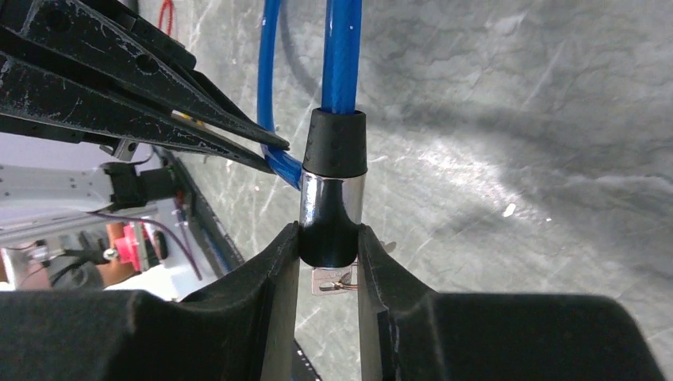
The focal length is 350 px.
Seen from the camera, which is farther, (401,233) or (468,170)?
(401,233)

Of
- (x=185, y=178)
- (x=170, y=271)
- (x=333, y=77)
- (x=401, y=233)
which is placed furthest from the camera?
(x=170, y=271)

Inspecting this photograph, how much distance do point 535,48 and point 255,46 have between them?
0.870 ft

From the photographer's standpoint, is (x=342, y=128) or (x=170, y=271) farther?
(x=170, y=271)

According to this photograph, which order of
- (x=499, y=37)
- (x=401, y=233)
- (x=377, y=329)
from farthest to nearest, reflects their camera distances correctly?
(x=401, y=233), (x=499, y=37), (x=377, y=329)

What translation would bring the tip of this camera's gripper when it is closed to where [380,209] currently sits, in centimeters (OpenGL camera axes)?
(3.2, 0.5, -8.9)

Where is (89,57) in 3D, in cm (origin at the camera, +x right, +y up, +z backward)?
(-10.2, 5.3, -13.7)

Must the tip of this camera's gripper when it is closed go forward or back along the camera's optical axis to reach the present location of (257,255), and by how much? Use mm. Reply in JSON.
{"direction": "back", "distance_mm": 45}

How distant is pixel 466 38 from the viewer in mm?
166

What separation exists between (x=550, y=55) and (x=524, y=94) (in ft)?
0.06

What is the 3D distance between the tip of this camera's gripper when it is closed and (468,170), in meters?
0.08

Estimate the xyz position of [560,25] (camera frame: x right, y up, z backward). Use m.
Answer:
(0.086, 0.064, -0.134)

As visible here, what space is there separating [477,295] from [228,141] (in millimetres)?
171

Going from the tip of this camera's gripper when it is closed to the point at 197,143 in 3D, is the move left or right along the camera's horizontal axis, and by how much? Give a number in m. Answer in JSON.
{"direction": "left", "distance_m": 0.068}

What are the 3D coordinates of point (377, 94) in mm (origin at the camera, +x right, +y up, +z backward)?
(22, 60, -219)

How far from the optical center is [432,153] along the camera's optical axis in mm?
195

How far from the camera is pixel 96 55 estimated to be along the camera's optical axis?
0.456 feet

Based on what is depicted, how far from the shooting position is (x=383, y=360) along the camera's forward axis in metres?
0.06

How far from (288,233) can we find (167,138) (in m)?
0.09

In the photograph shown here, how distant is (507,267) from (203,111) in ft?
0.56

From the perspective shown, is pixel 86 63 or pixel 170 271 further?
pixel 170 271

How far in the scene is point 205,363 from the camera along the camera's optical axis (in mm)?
51

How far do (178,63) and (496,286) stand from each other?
0.21 meters

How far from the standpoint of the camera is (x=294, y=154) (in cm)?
31.7

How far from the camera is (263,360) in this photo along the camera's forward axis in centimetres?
7.1

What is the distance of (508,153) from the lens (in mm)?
160

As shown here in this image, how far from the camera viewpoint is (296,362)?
0.40 m
